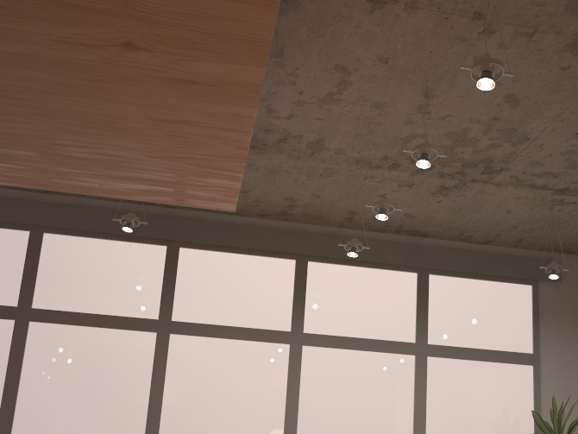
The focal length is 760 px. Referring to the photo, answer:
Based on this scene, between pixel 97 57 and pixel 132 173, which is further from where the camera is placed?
pixel 132 173

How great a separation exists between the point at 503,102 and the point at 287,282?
99.7 inches

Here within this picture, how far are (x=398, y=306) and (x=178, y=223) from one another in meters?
1.88

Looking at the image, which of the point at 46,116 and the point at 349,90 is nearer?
the point at 46,116

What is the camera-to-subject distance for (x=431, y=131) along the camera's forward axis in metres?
4.52

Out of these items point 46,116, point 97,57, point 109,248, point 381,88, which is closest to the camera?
point 97,57

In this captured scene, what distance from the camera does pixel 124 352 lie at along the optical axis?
5708mm

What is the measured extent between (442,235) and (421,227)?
25cm

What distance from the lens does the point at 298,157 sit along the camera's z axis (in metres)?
5.02

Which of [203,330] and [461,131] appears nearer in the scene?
[461,131]

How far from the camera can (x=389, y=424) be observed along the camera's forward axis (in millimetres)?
5800

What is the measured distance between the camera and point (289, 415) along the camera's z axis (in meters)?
5.71

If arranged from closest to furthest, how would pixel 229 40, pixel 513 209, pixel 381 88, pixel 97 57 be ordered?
1. pixel 229 40
2. pixel 97 57
3. pixel 381 88
4. pixel 513 209

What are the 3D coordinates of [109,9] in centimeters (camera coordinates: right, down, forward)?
(-51, -59, 226)

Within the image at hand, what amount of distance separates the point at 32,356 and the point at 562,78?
161 inches

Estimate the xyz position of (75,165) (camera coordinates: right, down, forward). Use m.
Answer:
(-0.92, -0.22, 3.38)

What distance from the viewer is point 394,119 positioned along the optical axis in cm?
442

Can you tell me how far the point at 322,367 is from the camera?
5.87m

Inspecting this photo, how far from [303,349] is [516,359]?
1777 mm

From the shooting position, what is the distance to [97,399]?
557 centimetres

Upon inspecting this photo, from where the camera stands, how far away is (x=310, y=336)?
5.94m

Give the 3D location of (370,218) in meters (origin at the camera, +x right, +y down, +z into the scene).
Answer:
(0.65, 0.01, 6.02)

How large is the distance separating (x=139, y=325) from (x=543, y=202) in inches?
123
